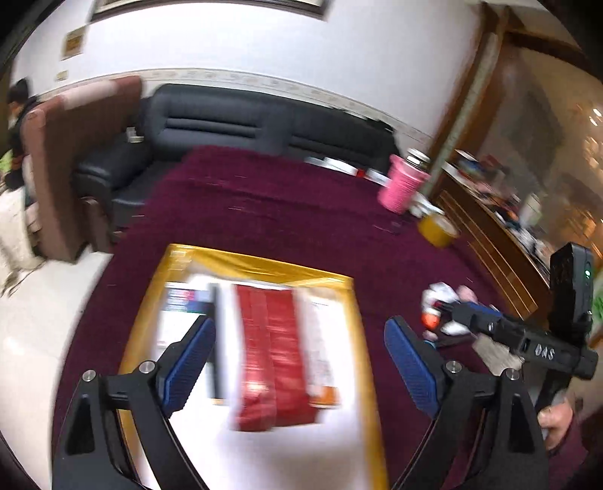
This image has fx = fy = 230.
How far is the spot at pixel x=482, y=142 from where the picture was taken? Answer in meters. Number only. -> 1.132
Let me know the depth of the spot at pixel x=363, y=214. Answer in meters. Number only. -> 0.535
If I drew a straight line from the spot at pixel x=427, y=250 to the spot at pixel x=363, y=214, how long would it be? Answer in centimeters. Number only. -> 19.1
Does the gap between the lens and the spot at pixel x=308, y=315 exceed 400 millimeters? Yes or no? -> no
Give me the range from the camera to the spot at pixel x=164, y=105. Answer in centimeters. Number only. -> 103.4
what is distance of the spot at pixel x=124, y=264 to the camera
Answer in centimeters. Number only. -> 24.4
